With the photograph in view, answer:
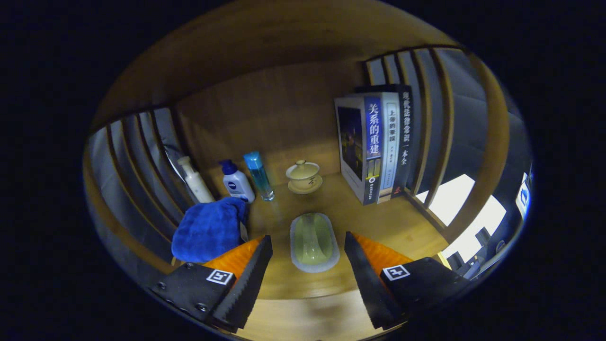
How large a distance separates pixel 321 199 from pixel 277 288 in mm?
250

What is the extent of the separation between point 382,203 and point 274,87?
40.3 centimetres

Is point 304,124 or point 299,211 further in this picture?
point 304,124

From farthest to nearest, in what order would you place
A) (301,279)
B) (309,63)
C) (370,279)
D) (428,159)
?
(309,63), (428,159), (301,279), (370,279)

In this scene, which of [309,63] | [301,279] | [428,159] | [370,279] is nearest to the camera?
[370,279]

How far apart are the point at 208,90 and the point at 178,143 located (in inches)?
7.17

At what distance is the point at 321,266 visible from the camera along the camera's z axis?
191 mm

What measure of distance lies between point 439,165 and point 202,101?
0.547m

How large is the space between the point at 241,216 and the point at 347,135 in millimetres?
301

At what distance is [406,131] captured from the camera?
0.754 feet

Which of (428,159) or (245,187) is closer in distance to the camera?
(428,159)

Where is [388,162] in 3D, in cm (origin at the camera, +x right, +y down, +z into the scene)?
(15.1, -3.1, 26.2)

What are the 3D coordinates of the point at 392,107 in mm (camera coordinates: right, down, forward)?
(139, -130, 203)

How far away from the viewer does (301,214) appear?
33.2cm

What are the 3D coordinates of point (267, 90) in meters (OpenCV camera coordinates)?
(-0.098, -0.241, 0.314)

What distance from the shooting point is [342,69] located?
0.302 m

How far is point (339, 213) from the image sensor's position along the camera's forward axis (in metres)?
0.317

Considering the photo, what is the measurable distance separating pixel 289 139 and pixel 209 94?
27.0cm

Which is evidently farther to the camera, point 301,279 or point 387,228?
point 387,228

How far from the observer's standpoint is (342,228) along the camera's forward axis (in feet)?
0.910

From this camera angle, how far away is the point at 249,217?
346 mm

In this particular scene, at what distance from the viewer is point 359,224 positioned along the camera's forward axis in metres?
0.277

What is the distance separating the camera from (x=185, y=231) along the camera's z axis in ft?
0.734
